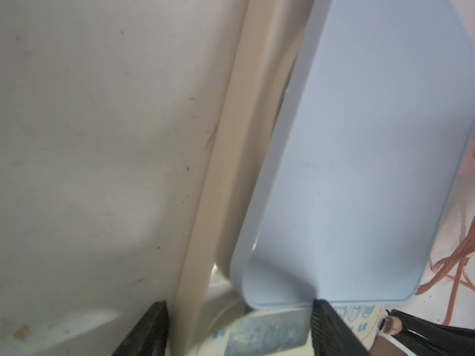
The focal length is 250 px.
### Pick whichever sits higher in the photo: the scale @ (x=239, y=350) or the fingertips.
The fingertips

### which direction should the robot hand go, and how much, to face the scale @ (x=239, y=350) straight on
Left 0.001 meters, down 0.008 meters

